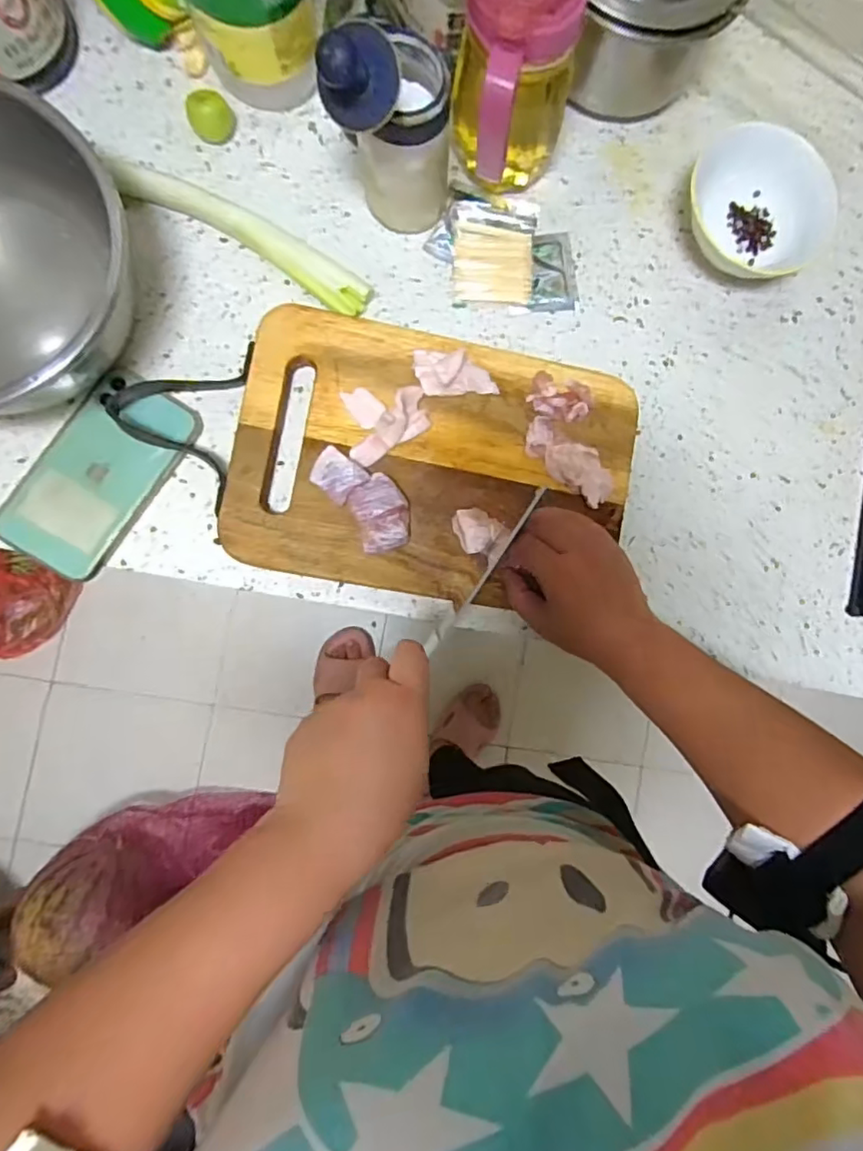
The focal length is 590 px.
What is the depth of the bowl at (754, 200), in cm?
49.5
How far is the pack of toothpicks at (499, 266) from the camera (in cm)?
48.3
